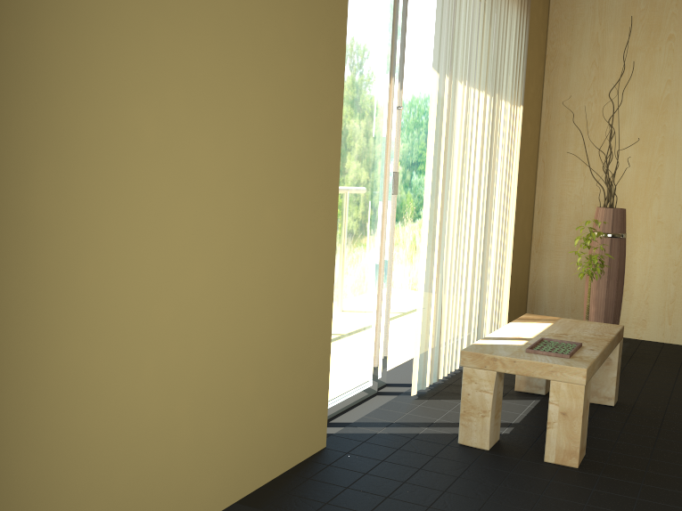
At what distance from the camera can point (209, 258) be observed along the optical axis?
2380mm

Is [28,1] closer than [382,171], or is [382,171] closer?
[28,1]

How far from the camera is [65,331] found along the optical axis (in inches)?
75.0

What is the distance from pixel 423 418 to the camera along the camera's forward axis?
3615 millimetres

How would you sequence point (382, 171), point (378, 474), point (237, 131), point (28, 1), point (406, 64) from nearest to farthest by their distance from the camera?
point (28, 1)
point (237, 131)
point (378, 474)
point (382, 171)
point (406, 64)

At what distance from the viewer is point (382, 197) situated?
3865 millimetres

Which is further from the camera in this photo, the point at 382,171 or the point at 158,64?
the point at 382,171

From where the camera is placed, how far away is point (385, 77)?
3.78 meters

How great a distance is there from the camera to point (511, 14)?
4864mm

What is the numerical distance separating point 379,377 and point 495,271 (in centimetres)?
134

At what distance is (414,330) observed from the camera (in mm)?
5673

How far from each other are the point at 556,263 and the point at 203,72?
4258 mm

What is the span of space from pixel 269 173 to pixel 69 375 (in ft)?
3.25

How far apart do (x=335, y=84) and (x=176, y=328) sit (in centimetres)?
120

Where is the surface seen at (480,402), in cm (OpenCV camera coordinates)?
(58, 61, 322)

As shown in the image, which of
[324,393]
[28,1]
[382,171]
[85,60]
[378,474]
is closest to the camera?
[28,1]

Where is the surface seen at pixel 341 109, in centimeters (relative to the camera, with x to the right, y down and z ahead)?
(0, -56, 305)

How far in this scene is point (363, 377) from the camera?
153 inches

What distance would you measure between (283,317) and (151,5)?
1170mm

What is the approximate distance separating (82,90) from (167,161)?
0.34 meters

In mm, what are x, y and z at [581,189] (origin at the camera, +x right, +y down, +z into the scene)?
(1804, -498, 5841)

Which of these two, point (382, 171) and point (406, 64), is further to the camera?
point (406, 64)

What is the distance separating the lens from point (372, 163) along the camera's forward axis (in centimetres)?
374
